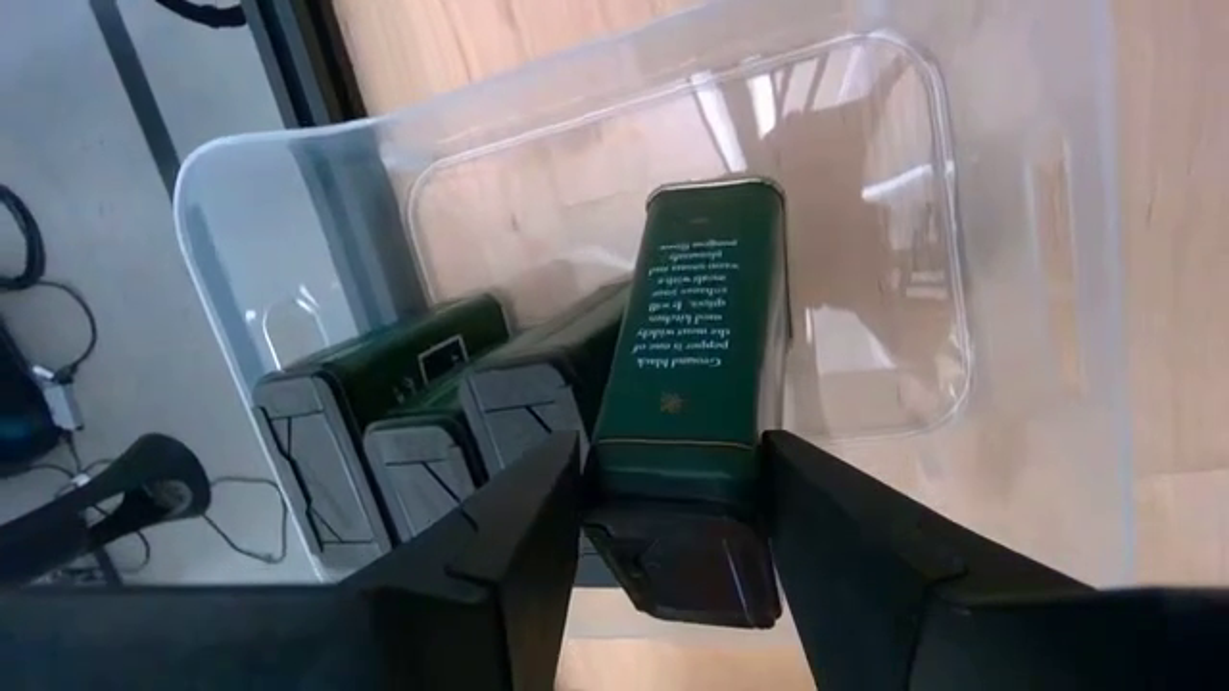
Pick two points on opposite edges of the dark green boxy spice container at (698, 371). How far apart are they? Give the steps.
Real size ≈ 9.0 cm
Opposite edges: (679, 618), (695, 183)
Apparent size = √((695 − 679)² + (618 − 183)²) = 435 px
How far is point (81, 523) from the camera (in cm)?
149.0
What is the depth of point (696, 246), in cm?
12.6
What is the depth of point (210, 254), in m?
0.159
